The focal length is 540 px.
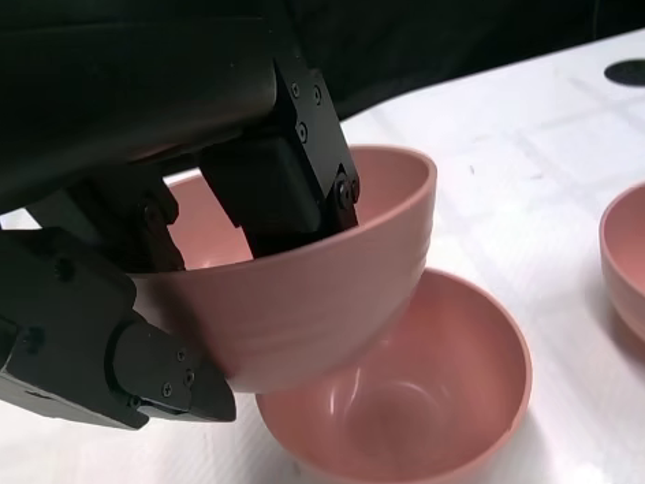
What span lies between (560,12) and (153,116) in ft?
2.827

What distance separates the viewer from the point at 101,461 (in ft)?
0.928

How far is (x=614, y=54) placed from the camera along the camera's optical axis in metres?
0.565

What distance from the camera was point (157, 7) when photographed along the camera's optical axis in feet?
0.240

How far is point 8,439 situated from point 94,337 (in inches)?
10.68

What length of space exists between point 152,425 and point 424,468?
149mm

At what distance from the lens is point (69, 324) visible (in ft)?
0.286

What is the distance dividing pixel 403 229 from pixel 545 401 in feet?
0.611

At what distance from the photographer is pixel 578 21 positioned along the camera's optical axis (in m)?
0.804

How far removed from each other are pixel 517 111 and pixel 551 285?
22.6 cm

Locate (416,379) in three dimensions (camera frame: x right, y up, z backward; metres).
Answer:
(0.048, -0.071, -0.283)

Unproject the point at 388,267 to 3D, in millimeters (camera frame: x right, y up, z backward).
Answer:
(16, -6, -137)

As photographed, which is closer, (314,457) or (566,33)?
(314,457)

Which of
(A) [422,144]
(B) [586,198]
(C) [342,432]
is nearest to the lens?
(C) [342,432]

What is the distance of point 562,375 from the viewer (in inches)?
11.30

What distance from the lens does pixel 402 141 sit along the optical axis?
495mm

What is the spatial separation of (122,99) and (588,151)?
443mm

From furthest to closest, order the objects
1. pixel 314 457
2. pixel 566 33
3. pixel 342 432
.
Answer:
1. pixel 566 33
2. pixel 342 432
3. pixel 314 457

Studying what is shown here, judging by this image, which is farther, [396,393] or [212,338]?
[396,393]

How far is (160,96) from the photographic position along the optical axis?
0.244ft

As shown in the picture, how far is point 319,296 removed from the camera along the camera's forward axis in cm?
12.8

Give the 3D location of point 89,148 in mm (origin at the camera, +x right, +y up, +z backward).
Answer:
(-29, 12, -66)

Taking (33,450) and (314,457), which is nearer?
(314,457)
